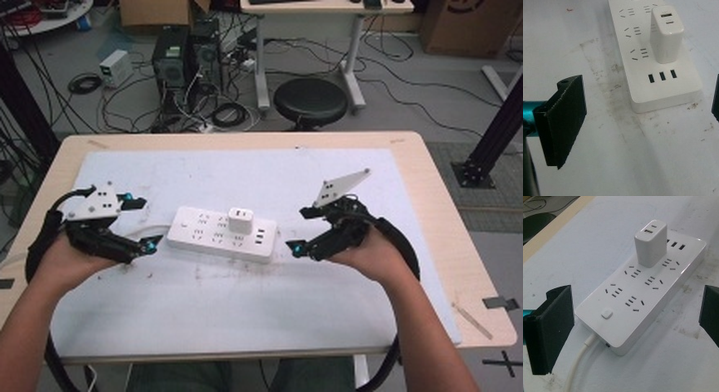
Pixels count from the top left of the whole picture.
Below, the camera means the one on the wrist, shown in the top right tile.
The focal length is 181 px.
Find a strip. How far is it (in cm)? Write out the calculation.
Location: (654, 59)
Endpoints: (622, 55), (682, 42)
Size in pixels = √((682 - 622)² + (55 - 42)²) = 61 px
Real size ≈ 7.7 cm
Depth = focal length × real size / size in pixels = 181 × 7.7 / 61 = 22.8 cm
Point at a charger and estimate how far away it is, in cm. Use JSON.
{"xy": [667, 36], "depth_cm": 18.7}
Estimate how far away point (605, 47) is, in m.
0.279
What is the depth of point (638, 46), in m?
0.240
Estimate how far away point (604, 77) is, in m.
0.253
